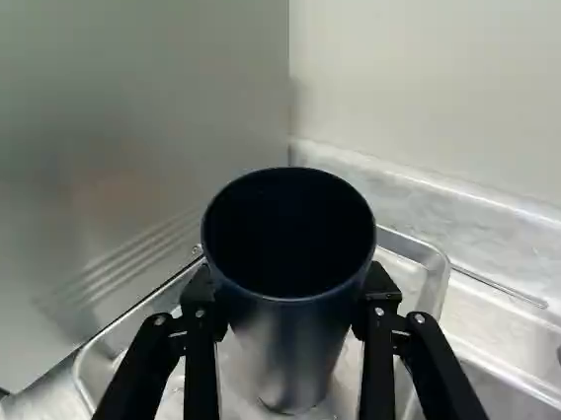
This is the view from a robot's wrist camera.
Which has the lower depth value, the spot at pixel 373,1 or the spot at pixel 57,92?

the spot at pixel 57,92

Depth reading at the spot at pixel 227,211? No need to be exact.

about 132 mm

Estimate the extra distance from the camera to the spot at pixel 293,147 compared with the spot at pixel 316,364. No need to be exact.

about 261 mm

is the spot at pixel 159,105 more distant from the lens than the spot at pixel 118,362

no

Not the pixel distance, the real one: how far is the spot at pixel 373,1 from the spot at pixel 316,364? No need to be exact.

about 345 mm

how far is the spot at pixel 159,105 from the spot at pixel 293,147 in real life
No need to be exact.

about 235 mm

